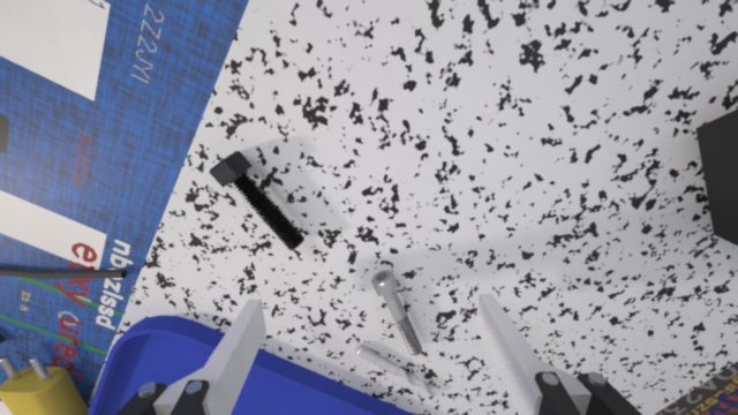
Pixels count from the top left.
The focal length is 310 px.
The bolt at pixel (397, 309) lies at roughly 16.4 cm from the camera.
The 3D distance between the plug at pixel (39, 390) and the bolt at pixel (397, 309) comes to 22.0 cm.
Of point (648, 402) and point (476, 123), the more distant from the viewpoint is point (648, 402).
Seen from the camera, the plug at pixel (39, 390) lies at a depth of 18.5 cm.
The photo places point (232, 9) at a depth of 12.1 cm.
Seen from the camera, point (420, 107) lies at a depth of 13.3 cm.
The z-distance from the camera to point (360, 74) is 12.9 cm.
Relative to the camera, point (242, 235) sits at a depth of 16.0 cm.
